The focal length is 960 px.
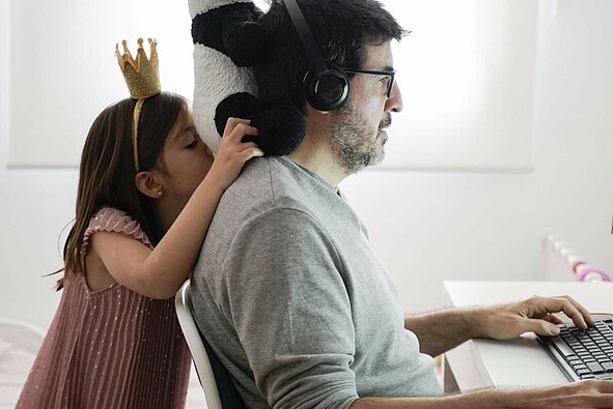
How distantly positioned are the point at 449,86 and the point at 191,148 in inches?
60.3

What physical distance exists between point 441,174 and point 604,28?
0.69 metres

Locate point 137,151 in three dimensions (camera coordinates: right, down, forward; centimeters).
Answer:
(-29, -9, 167)

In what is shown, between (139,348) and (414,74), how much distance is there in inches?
66.3

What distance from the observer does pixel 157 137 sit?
1679mm

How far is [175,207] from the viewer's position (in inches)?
68.5

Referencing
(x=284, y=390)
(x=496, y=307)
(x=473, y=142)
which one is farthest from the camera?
(x=473, y=142)

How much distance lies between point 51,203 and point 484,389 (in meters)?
2.23

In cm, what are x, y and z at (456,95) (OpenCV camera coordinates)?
(48, -35, 306)

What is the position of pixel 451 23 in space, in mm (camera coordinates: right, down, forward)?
(459, -574, 3028)

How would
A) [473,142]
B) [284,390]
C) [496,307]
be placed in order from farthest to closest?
[473,142] → [496,307] → [284,390]

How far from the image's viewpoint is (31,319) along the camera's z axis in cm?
328

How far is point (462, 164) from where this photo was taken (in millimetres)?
3079

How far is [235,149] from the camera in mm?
1409

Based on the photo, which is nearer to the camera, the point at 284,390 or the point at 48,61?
the point at 284,390

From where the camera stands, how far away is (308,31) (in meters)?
1.42

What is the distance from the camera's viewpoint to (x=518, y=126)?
306 cm

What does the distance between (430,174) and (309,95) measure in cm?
181

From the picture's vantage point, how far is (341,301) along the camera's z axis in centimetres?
130

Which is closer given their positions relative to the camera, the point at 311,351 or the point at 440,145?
the point at 311,351

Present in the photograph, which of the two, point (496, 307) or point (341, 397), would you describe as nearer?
point (341, 397)

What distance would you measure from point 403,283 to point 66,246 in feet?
5.72

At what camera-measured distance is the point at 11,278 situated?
10.7 ft
